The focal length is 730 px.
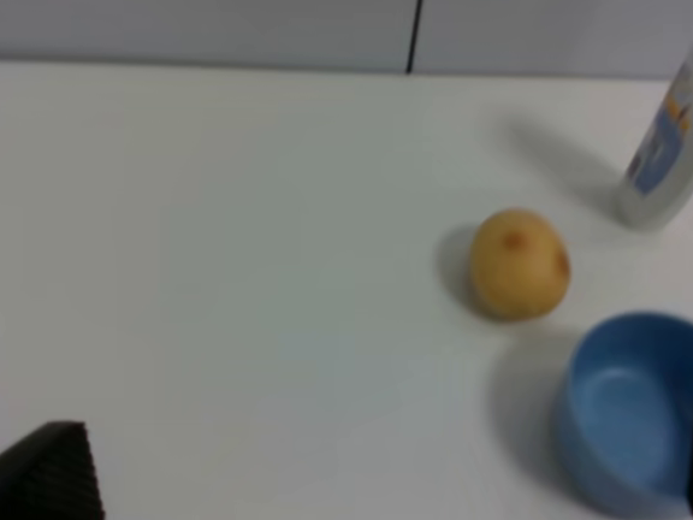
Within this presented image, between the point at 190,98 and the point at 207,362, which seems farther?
the point at 190,98

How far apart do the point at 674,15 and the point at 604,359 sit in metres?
0.344

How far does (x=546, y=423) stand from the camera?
446 mm

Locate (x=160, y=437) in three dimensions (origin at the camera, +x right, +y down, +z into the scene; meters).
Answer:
(-0.106, 0.102, 0.422)

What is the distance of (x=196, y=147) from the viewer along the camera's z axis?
0.569 meters

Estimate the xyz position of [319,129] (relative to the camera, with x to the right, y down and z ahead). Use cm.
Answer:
(-2.2, -10.6, 59.4)

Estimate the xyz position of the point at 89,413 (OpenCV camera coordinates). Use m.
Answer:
(-0.148, 0.089, 0.427)

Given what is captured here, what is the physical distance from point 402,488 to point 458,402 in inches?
2.62

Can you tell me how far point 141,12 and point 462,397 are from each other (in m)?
0.394

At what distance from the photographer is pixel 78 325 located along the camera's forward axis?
1.517 feet

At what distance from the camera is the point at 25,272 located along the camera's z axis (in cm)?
48.4

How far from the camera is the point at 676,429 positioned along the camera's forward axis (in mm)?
444

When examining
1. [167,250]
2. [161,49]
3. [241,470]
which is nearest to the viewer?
[241,470]

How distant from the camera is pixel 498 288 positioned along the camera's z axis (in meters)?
0.460

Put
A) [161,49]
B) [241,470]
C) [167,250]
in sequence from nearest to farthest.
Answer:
[241,470] < [167,250] < [161,49]

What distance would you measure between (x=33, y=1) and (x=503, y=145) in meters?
0.389

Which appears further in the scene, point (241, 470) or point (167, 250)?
point (167, 250)

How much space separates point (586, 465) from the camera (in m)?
0.389

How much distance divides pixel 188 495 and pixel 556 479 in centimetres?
21.0

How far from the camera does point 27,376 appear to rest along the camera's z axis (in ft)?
1.439

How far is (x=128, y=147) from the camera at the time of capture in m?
0.562

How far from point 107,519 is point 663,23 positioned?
0.579 m
